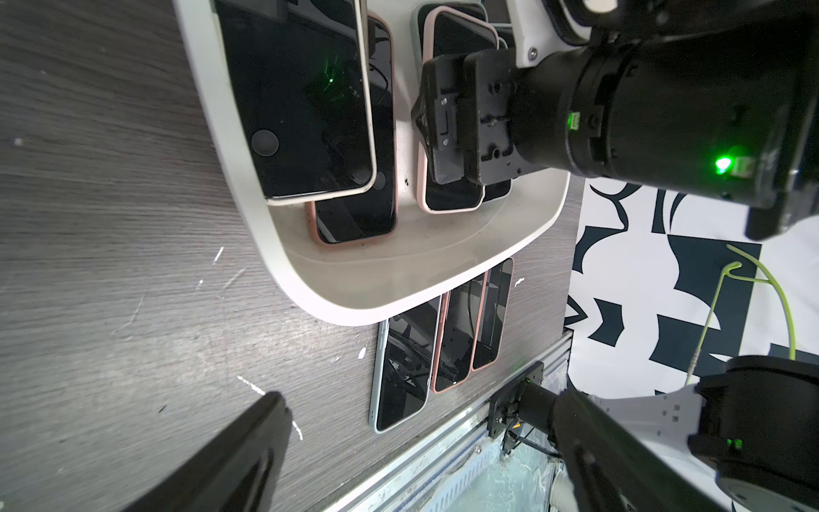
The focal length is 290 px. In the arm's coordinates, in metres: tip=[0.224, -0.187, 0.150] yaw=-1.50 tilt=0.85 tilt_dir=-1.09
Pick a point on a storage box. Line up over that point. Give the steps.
Storage box: pixel (336, 305)
Going straight down, the gripper lands at: (266, 304)
Error right in the image: about 0.004 m
Error up in the image: about 0.019 m
Image right, in the arm's axes = (cos(yaw), sin(yaw)) = (cos(-1.50), sin(-1.50)) = (0.071, -0.997)
Image up, in the arm's axes = (-sin(yaw), cos(yaw)) = (0.997, 0.071)
Move = error right * image right + error up * image up = 0.004 * (0.071, -0.997) + 0.019 * (0.997, 0.071) = (0.019, -0.003) m
Goal = tip + move = (0.224, -0.187) + (0.019, -0.003) = (0.243, -0.190) m
Distance to move = sqrt(0.019^2 + (-0.003)^2) = 0.019 m
Lined up before the move (within 0.02 m)? 0.019 < 0.02, so yes
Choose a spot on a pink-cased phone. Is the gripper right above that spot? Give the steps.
Pink-cased phone: pixel (448, 195)
Going straight down, the gripper lands at: (266, 304)
Error right in the image: about 0.155 m
Error up in the image: about 0.065 m
Image right, in the arm's axes = (cos(yaw), sin(yaw)) = (cos(-1.50), sin(-1.50)) = (0.071, -0.997)
Image up, in the arm's axes = (-sin(yaw), cos(yaw)) = (0.997, 0.071)
Move = error right * image right + error up * image up = 0.155 * (0.071, -0.997) + 0.065 * (0.997, 0.071) = (0.076, -0.150) m
Goal = tip + move = (0.224, -0.187) + (0.076, -0.150) = (0.300, -0.337) m
Distance to move = sqrt(0.076^2 + (-0.150)^2) = 0.168 m
Lined up (within 0.02 m)? 0.168 >= 0.02, so no
